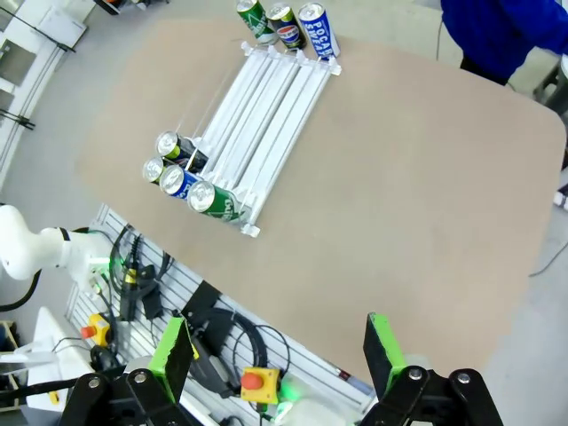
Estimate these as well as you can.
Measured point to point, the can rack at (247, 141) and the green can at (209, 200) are eight inches apart.
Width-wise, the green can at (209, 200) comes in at two inches.
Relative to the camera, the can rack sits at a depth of twenty-five inches.
